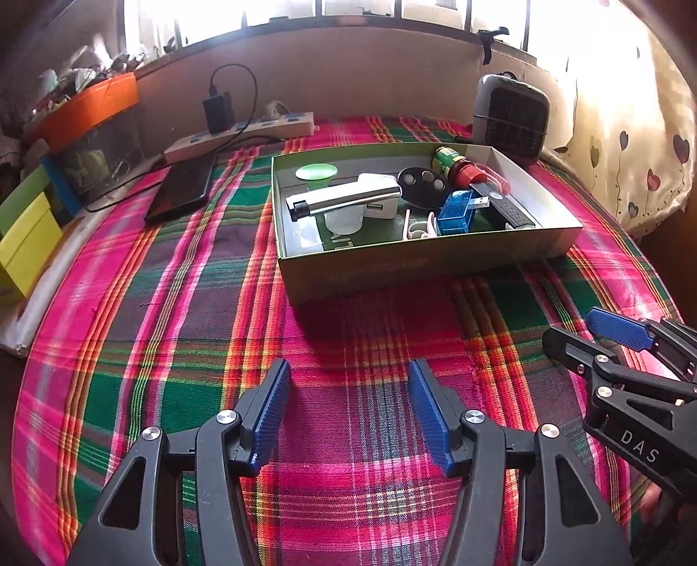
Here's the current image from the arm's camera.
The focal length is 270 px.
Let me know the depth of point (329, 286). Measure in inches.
About 5.6in
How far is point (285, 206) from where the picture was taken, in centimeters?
About 21.4cm
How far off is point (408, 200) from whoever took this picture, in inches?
About 8.0in
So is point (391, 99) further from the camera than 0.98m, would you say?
No
